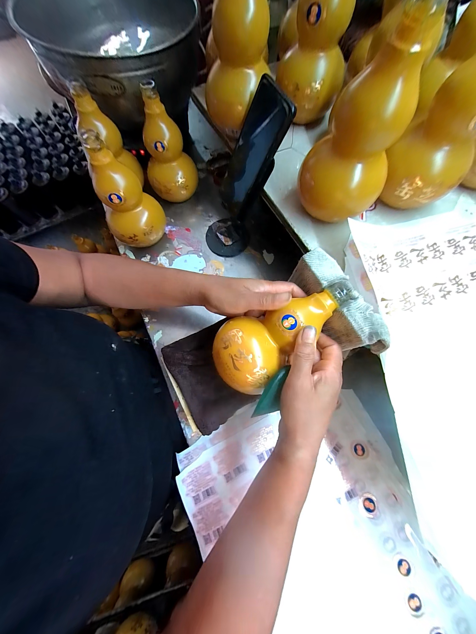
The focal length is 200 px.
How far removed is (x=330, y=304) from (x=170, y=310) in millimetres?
280

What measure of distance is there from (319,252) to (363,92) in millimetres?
141

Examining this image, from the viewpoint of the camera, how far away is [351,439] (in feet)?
1.062

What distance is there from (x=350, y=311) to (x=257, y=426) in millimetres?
224

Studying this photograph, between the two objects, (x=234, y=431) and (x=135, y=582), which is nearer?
(x=234, y=431)

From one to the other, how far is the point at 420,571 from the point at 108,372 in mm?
470

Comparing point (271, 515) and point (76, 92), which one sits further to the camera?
point (76, 92)

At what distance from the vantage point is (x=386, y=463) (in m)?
0.311

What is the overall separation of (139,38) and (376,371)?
0.781 m

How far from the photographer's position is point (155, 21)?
36.7 cm

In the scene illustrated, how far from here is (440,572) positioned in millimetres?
267

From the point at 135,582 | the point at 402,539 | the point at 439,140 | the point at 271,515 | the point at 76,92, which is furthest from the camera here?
the point at 135,582

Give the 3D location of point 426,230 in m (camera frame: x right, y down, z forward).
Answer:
(0.265, -0.122, 0.285)

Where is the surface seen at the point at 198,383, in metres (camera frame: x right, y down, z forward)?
(-0.059, 0.100, 0.303)

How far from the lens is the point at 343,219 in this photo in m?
0.272

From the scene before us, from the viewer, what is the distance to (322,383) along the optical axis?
0.208 m

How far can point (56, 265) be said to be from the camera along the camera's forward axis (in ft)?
0.847

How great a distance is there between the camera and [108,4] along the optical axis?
1.265 feet

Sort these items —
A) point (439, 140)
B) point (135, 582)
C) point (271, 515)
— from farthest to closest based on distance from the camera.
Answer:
1. point (135, 582)
2. point (439, 140)
3. point (271, 515)

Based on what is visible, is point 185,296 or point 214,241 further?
point 214,241

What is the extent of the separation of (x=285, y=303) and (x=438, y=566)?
1.341 feet

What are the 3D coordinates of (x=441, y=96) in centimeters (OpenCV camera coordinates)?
(21.3, -23.0, 21.2)

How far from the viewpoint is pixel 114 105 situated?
361 millimetres
